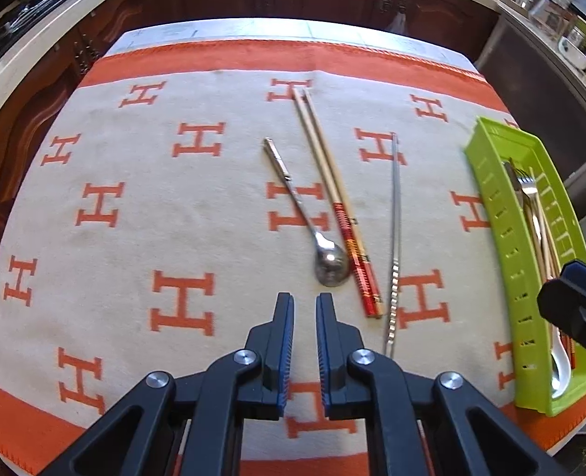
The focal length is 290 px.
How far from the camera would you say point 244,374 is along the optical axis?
0.241 feet

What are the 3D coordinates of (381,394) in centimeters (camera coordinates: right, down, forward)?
(2.1, 3.9, 6.1)

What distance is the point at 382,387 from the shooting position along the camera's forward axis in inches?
2.51

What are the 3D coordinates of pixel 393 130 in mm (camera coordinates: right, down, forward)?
(100, -108, 262)

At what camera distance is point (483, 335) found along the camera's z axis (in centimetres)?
18.1

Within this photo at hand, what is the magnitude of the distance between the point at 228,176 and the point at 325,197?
0.257ft

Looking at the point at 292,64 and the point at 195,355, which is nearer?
the point at 195,355

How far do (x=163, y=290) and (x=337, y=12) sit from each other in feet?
2.785

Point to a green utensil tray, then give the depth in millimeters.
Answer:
[494,192], 216 millimeters

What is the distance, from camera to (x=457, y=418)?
0.159 feet

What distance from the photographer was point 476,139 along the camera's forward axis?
235 millimetres

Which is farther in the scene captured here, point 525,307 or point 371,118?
point 371,118

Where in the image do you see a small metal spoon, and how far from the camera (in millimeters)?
[331,261], 196 millimeters

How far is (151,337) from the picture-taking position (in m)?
0.164

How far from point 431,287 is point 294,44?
1.096ft

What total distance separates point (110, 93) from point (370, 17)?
2.493 feet

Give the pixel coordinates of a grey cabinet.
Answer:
[547,85]

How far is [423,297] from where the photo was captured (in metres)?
0.192

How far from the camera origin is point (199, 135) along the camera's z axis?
0.238m

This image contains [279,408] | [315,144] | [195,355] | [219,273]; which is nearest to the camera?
[279,408]
